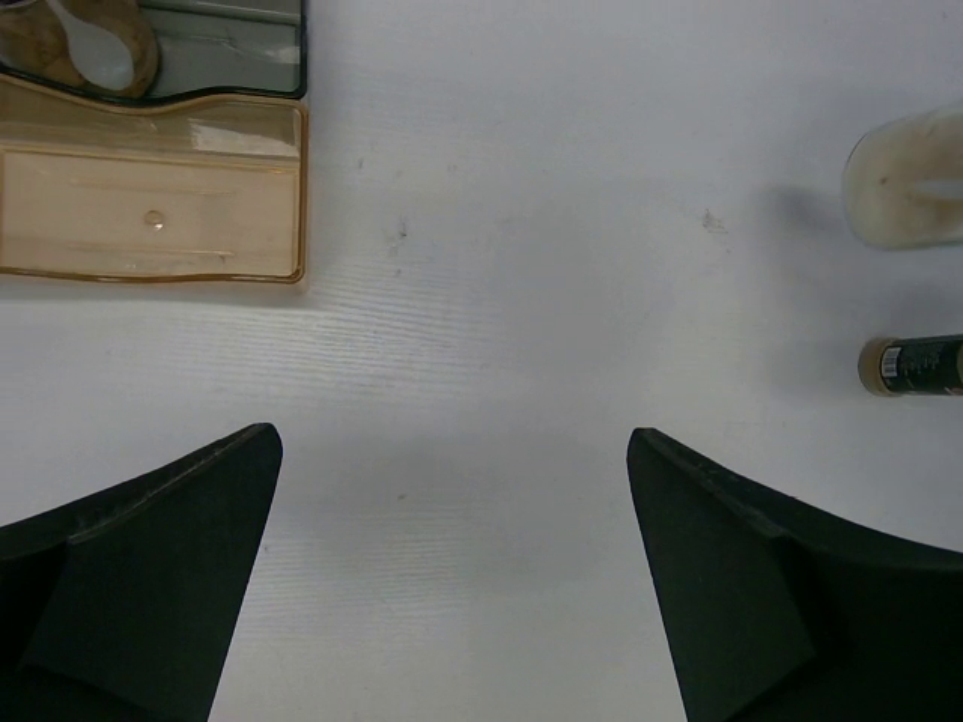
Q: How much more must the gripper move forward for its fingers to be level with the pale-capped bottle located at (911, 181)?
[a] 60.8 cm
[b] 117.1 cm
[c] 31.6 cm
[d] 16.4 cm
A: [d] 16.4 cm
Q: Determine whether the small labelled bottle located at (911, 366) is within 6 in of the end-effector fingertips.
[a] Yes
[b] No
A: [b] No
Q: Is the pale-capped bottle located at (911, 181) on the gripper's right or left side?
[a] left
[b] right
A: [b] right
